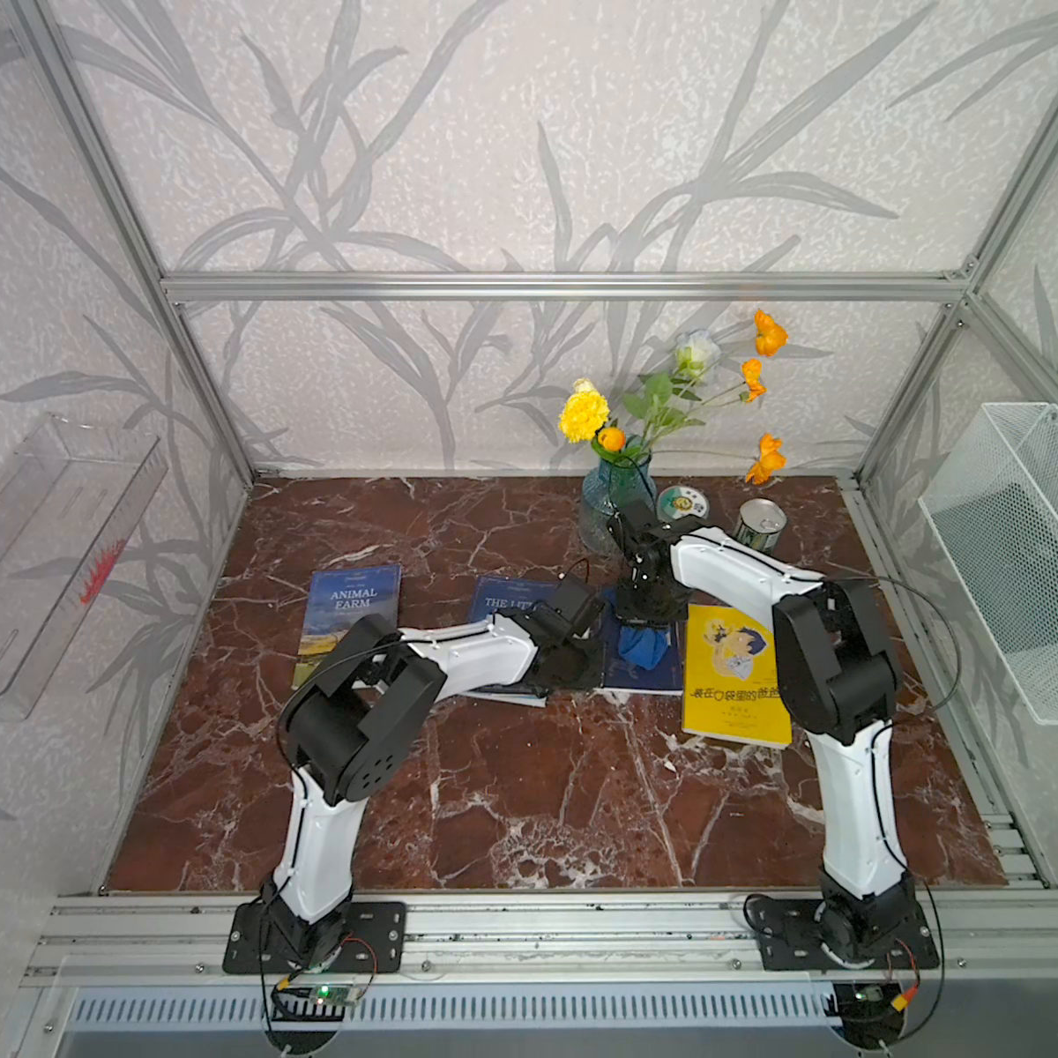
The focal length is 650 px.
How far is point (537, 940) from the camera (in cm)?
76.2
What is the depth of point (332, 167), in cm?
85.4
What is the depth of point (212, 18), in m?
0.734
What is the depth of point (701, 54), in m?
0.765
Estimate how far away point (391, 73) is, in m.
0.776
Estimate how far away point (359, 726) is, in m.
0.523
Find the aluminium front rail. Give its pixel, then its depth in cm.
(1021, 935), 77.1 cm
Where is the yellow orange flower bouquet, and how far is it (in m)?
(659, 401), 0.946 m
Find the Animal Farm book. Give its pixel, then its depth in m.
(346, 594), 1.049 m
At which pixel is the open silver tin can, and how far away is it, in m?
(761, 517), 1.094 m
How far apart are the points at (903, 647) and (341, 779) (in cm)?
88.4
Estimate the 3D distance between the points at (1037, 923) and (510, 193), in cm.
112.6
